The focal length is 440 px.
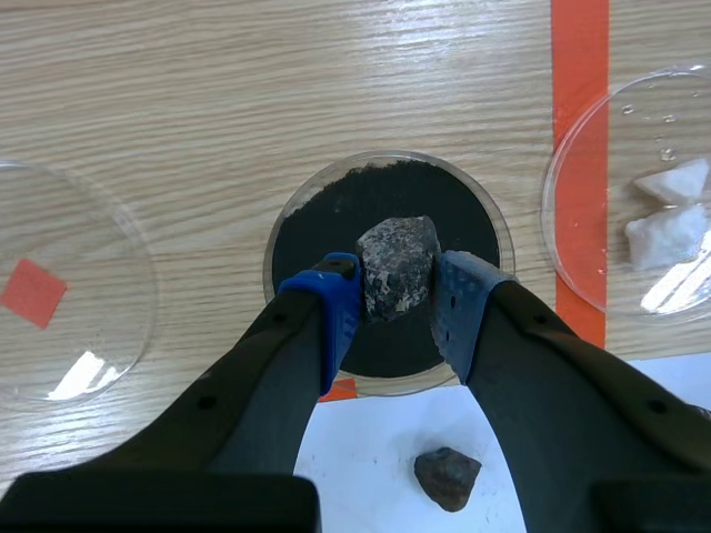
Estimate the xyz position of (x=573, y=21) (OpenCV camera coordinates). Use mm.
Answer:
(70, -82, 140)

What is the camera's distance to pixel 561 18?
0.459 ft

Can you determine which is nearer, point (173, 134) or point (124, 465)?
point (124, 465)

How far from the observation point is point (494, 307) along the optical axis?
0.364 ft

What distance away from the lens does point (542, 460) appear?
94 mm

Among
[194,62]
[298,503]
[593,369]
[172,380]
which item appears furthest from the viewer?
[172,380]

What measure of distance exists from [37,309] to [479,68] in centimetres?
17.7

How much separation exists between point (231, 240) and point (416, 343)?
0.250 ft

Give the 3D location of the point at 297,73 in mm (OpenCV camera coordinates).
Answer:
(-20, -66, 142)

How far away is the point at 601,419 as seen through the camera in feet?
0.249

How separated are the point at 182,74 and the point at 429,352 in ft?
0.419

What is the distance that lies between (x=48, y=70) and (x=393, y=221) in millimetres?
122

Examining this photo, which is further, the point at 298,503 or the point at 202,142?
the point at 202,142

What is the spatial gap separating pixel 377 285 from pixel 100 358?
0.111m

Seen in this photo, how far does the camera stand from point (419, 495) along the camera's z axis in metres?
0.182

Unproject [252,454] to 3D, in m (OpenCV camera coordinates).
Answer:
(-0.020, 0.033, 0.080)

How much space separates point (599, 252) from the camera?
156 mm

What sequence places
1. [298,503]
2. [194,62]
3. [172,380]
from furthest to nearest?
[172,380]
[194,62]
[298,503]

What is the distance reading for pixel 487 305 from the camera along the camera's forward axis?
115mm

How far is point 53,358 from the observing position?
16.1 centimetres

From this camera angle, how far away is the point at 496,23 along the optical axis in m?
0.140

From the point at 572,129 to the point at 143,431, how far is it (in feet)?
0.498
